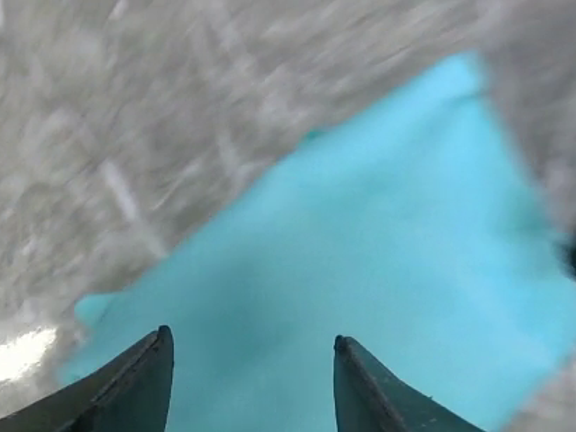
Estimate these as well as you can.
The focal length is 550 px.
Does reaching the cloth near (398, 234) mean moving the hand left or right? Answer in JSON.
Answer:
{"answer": "right"}
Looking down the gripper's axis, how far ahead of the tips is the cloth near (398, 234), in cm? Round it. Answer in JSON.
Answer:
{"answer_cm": 11}
